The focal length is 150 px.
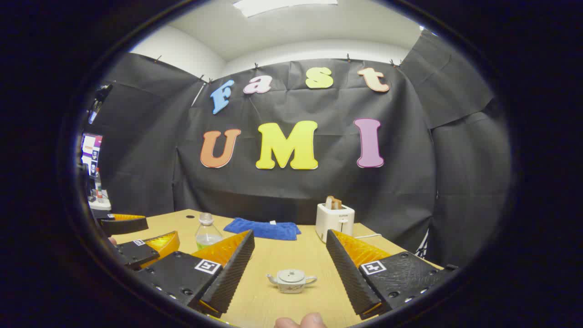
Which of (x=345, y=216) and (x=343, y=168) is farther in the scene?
(x=343, y=168)

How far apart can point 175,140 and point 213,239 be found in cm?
113.9

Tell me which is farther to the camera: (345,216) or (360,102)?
(360,102)

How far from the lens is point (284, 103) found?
87.0 centimetres

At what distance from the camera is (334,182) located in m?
0.735

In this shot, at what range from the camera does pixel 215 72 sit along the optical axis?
1.227 meters

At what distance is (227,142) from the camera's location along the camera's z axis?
0.892 metres

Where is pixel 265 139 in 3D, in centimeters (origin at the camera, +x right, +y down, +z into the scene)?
(-16.1, -19.5, 84.5)

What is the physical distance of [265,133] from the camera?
2.792ft

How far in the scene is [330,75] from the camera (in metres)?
0.844

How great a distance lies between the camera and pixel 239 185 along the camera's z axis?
814 mm

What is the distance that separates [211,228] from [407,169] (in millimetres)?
907

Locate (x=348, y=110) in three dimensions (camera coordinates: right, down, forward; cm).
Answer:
(33.8, -40.3, 77.2)

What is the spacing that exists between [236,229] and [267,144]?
0.558 metres

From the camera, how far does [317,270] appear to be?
314 mm

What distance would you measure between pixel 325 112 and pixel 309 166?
394 mm

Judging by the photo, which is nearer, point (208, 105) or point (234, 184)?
point (234, 184)
